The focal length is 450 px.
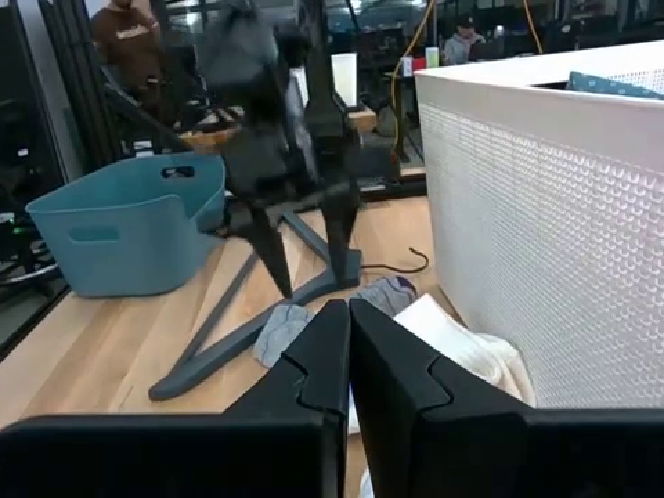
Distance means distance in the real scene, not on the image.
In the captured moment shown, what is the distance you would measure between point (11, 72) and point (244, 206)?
3.35 meters

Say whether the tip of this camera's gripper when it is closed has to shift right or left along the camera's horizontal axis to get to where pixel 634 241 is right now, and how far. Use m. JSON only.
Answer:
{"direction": "right", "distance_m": 0.108}

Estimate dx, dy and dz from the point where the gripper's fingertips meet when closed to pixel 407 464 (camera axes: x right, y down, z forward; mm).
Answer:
(5, 14, -42)

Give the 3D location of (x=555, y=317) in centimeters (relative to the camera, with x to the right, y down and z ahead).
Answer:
(12.2, 3.7, 24.9)

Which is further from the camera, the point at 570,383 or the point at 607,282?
the point at 570,383

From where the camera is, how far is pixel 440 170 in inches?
15.71

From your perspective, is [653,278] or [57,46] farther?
[57,46]

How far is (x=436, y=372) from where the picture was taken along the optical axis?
0.231 feet

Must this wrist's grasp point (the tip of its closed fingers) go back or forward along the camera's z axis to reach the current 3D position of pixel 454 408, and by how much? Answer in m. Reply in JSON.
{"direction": "back", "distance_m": 0.049}

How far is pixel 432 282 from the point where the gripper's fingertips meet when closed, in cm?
40.5

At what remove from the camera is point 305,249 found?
620 millimetres

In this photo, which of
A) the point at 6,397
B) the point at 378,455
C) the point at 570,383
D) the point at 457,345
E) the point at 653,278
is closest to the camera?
the point at 378,455

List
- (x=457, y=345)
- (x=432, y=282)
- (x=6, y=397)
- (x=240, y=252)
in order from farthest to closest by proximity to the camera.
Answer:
1. (x=240, y=252)
2. (x=432, y=282)
3. (x=6, y=397)
4. (x=457, y=345)

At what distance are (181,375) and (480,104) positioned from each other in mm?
313

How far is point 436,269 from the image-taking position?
49.0 cm

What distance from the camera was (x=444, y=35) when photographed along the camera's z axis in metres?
4.56

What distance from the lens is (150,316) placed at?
0.49m

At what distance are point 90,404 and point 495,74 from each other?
18.79 inches

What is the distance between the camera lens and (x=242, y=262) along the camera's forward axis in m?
0.60

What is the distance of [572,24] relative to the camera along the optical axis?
471.4cm

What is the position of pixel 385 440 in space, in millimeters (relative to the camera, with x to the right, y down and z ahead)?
(9, 33, 78)

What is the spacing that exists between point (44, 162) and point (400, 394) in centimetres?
308.5

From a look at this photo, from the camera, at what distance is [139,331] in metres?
0.47

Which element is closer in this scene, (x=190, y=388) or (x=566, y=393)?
(x=566, y=393)

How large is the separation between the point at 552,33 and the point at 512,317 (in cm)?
543.1

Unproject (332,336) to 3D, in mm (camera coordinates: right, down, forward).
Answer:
(0, 16, 84)

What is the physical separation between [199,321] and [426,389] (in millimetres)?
440
